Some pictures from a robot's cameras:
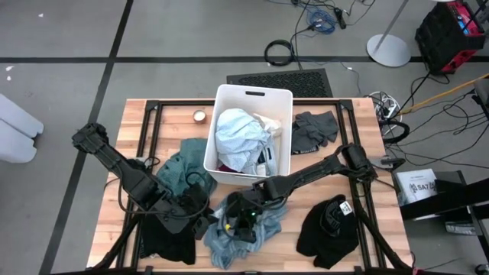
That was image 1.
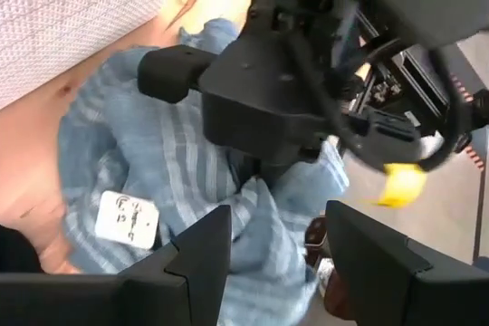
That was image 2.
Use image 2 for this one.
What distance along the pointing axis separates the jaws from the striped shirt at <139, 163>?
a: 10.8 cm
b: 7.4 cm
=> a
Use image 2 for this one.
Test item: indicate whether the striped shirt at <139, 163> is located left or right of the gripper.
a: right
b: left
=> b
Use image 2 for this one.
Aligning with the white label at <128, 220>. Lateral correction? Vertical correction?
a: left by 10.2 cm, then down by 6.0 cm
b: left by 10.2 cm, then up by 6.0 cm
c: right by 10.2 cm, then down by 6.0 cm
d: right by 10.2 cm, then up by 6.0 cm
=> a
